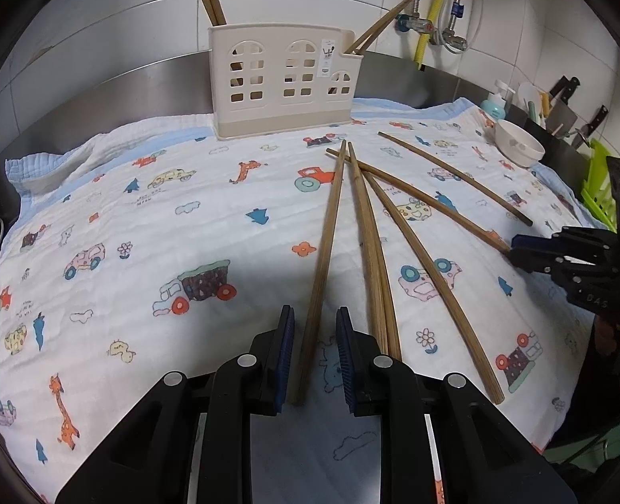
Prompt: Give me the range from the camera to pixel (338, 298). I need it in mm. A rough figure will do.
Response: 136 mm

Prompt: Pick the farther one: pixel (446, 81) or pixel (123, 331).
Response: pixel (446, 81)

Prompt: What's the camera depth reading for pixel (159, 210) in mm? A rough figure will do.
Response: 173 mm

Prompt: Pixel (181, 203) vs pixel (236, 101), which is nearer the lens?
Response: pixel (181, 203)

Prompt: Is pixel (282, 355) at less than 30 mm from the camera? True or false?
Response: false

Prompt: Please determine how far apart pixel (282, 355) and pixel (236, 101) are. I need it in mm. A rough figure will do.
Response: 262 mm

